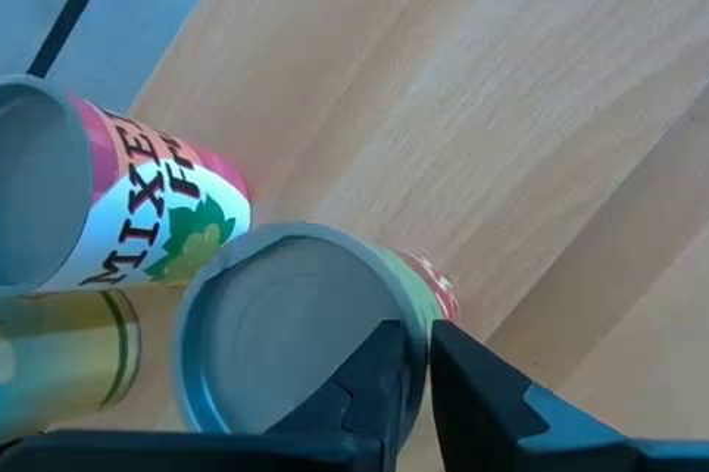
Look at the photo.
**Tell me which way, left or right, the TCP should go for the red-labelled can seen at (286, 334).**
left

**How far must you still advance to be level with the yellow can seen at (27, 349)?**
5cm

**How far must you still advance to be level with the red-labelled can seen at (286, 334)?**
1cm

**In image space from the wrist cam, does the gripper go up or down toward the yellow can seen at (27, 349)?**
down

